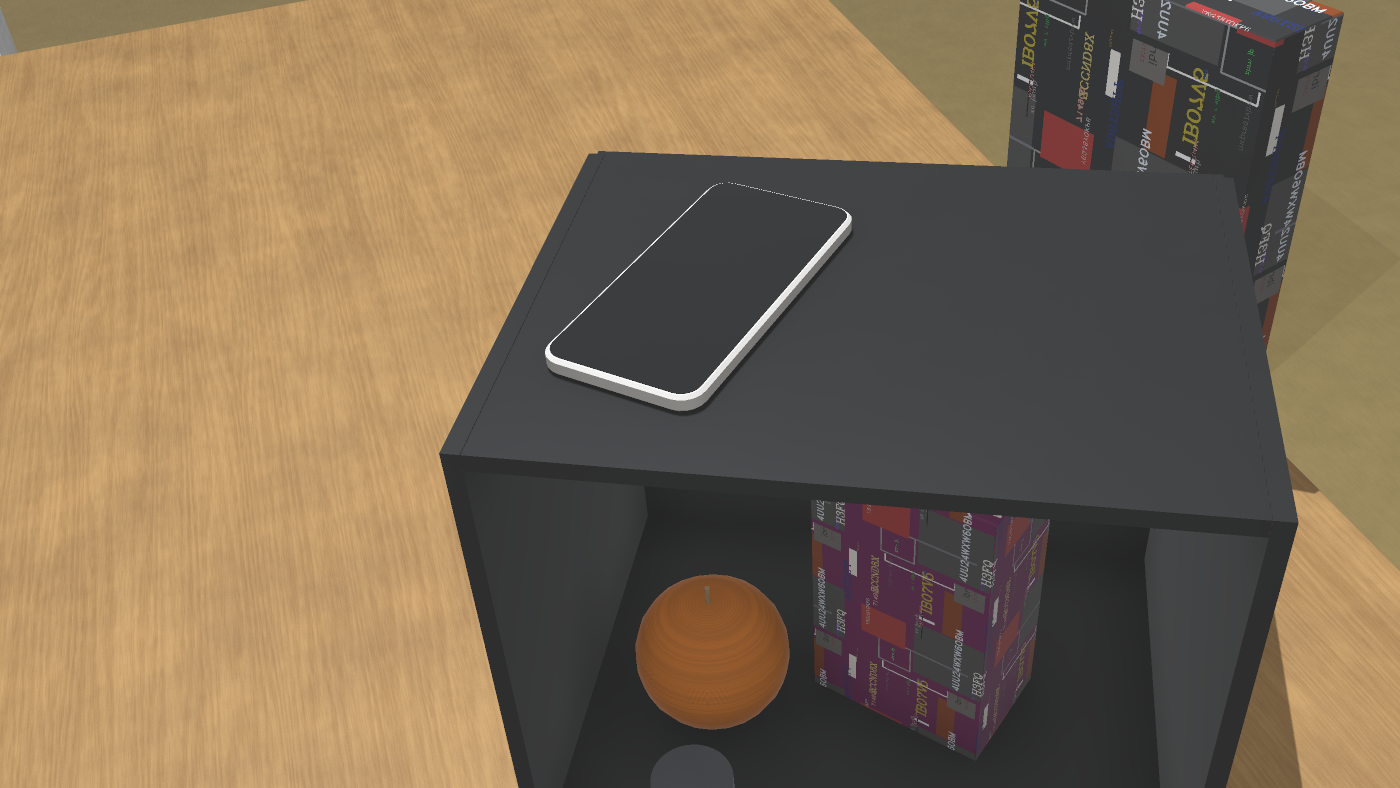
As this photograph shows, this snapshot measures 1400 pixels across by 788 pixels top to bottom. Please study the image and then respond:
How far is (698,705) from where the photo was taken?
688 millimetres

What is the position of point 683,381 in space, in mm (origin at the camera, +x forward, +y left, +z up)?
(542, 6, 5)

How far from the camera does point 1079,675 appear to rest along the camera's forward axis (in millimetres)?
738

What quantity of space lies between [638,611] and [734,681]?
122 millimetres

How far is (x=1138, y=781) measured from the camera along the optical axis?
2.250 feet

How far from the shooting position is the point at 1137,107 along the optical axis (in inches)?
30.90

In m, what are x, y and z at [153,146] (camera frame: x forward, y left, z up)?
(1.283, 0.493, 0.223)

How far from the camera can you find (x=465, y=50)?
1.40 m

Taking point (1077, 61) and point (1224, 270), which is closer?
point (1224, 270)

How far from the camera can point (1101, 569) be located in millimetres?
795

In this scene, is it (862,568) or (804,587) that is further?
(804,587)

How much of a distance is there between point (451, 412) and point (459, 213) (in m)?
0.26

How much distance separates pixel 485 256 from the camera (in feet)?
3.62

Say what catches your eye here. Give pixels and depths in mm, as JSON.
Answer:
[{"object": "box", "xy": [927, 614], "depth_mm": 660}]

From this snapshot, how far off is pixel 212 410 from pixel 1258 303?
0.68 metres

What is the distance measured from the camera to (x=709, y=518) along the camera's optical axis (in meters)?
0.84

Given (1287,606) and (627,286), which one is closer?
(627,286)

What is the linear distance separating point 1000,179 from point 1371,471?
1815 mm
